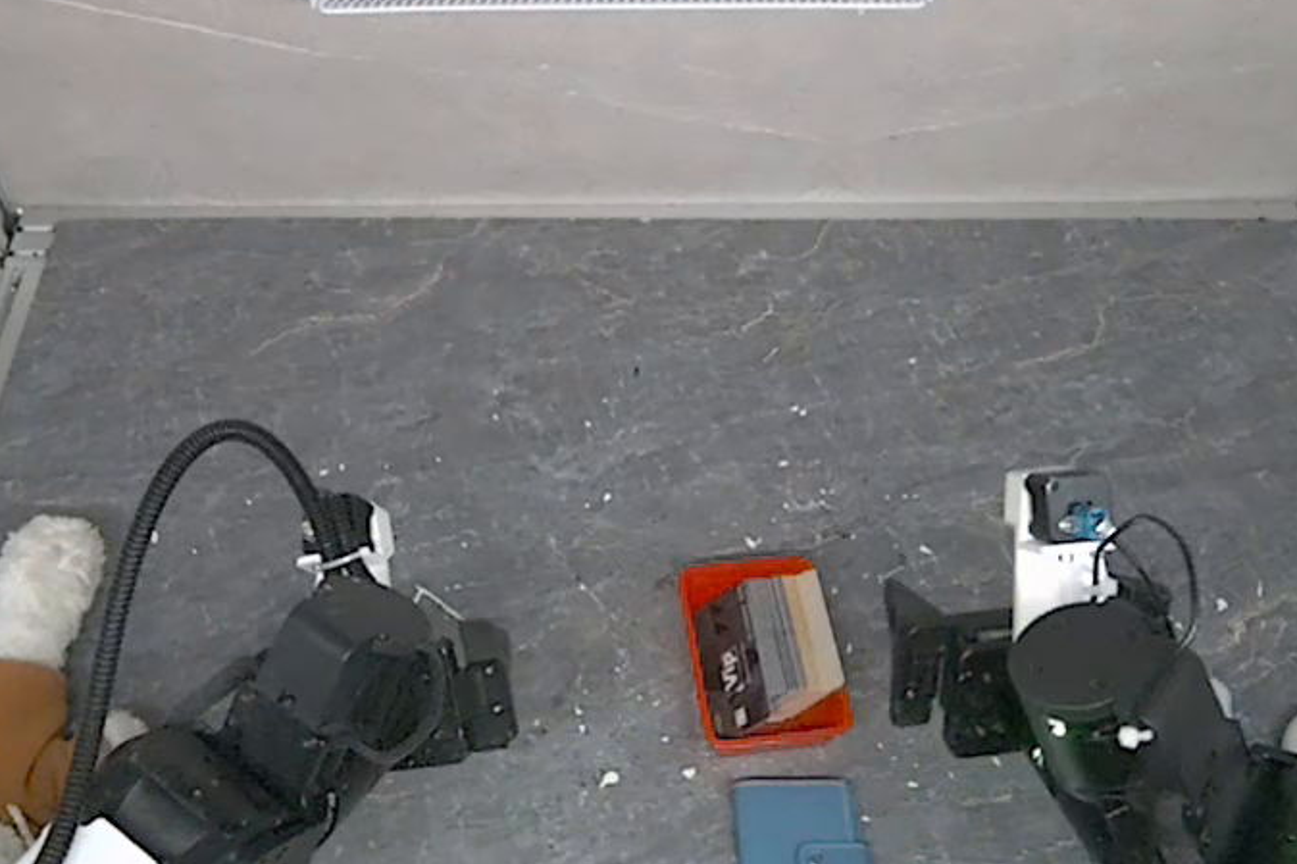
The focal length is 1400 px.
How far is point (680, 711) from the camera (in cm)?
94.1
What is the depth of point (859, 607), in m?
0.992
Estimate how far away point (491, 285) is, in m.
1.185
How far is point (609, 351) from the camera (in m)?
1.139
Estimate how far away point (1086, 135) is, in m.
1.210
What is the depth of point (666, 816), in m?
0.894
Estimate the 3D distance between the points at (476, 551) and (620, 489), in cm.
12.0
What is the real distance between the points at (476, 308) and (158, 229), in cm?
29.7
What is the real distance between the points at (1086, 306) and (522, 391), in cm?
47.7
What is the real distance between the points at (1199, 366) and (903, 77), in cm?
33.6
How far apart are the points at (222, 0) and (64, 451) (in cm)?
37.0
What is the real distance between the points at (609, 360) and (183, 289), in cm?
36.7
